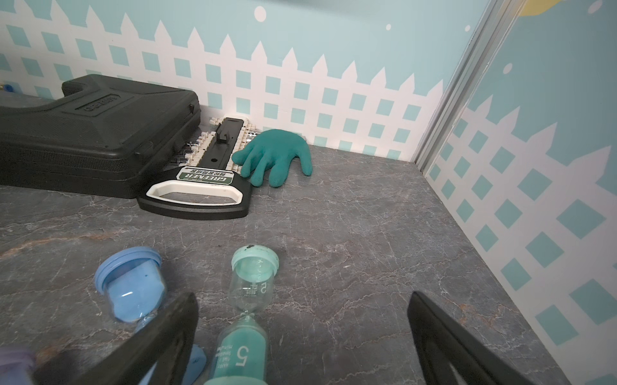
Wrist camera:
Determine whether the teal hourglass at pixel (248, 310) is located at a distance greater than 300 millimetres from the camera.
no
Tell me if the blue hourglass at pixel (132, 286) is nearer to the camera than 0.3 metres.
yes
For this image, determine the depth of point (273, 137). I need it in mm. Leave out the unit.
402
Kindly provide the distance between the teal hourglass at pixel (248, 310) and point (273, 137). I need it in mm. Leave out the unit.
289
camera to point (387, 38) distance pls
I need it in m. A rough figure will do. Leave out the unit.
0.40
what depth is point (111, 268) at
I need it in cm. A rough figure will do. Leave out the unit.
16
